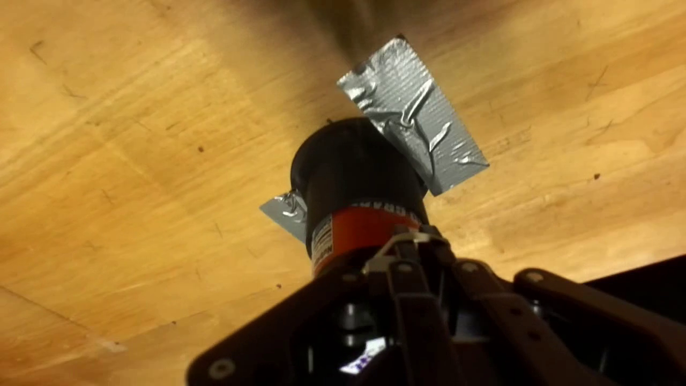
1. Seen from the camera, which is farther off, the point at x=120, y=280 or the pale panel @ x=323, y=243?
the point at x=120, y=280
